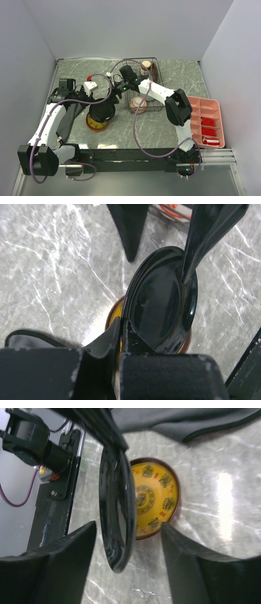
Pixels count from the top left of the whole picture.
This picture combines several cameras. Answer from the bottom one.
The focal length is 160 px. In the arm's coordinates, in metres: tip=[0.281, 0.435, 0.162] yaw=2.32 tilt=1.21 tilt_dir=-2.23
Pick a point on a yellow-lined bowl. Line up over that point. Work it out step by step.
Yellow-lined bowl: pixel (157, 500)
Where the gripper would land: (127, 525)
Gap right in the picture ≈ -0.004 m
Gap up in the picture ≈ 0.064 m
Picture right, in the arm's axes = (cos(yaw), sin(yaw)) = (cos(2.32), sin(2.32)) = (-0.681, 0.732)
Picture up, in the arm's axes = (-sin(yaw), cos(yaw)) = (-0.732, -0.681)
Move = gap right * picture right + gap up * picture up = -0.004 * (-0.681, 0.732) + 0.064 * (-0.732, -0.681) = (-0.044, -0.047) m
Target = tip + move = (0.281, 0.435) + (-0.044, -0.047) = (0.237, 0.388) m
Distance to move = sqrt((-0.044)^2 + (-0.047)^2) = 0.064 m
Lined up to begin with (within 0.02 m)? 0.064 >= 0.02, so no
